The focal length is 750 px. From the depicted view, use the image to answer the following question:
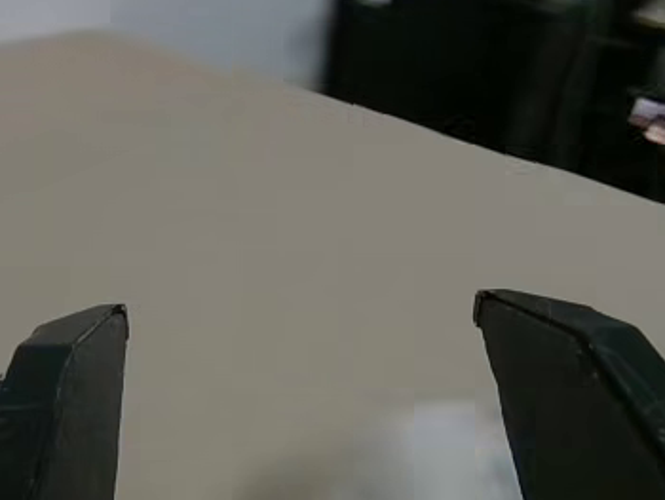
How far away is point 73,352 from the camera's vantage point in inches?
2.94

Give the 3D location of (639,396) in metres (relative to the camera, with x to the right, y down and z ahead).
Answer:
(0.029, 0.014, 0.075)

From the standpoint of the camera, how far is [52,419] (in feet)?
0.217

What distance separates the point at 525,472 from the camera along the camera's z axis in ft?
0.316

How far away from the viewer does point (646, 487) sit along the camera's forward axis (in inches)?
2.80

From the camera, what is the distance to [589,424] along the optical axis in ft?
0.262

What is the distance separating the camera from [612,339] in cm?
8.2

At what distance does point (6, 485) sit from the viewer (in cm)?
6.0

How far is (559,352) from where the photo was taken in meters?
0.086

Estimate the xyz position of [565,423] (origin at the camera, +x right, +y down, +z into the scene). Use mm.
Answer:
(25, 19, 85)

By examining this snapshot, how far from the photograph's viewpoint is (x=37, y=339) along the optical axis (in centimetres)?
7.7

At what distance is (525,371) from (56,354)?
56mm

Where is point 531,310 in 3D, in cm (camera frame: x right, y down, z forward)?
(2.4, 0.7, 9.5)
